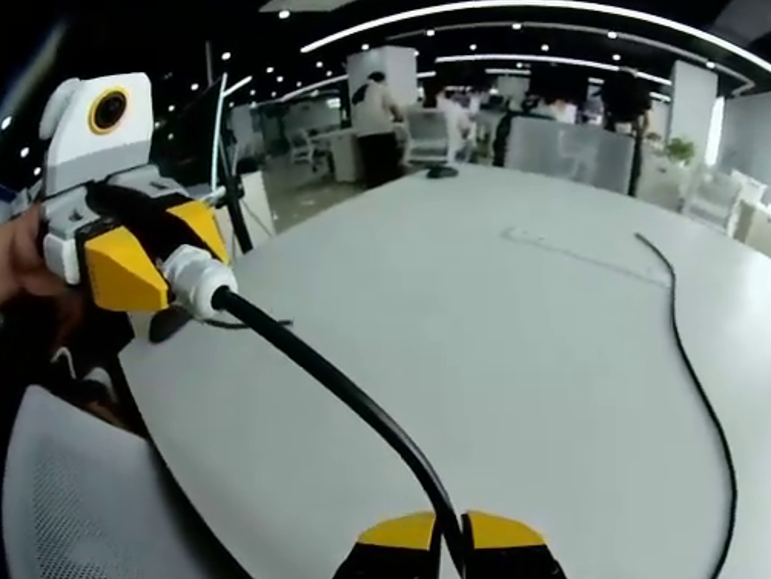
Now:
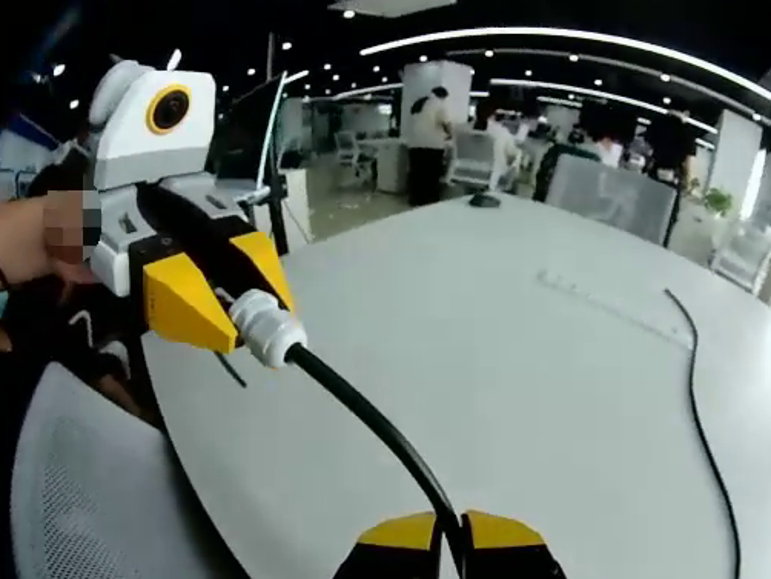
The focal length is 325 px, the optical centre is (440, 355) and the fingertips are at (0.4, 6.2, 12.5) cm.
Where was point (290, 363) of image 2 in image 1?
[220, 311]
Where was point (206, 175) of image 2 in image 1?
[150, 167]
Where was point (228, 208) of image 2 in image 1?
[169, 187]
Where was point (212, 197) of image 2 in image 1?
[155, 182]
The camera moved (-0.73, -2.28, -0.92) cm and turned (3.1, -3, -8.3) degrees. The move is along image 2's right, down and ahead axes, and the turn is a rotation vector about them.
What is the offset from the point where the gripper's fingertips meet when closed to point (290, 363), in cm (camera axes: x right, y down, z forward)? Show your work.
Match in image 1: (220, 311)
Lens distortion: too large to triangulate
Depth ≈ 10.4 cm
Right of the camera ≈ -5.2 cm
Down from the camera ≈ 0.3 cm
Offset = (right, down, depth) - fingertips = (-5.2, 0.3, 10.4) - (0.4, 6.2, 12.5) = (-5.6, -5.9, -2.1) cm
Is that point where the fingertips would close? no
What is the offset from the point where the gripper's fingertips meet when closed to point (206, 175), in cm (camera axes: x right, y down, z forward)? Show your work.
Match in image 1: (150, 167)
Lens distortion: too large to triangulate
Depth ≈ 14.4 cm
Right of the camera ≈ -15.1 cm
Down from the camera ≈ -11.6 cm
Offset = (right, down, depth) - fingertips = (-15.1, -11.6, 14.4) - (0.4, 6.2, 12.5) = (-15.5, -17.8, 1.9) cm
Is that point where the fingertips would close? no
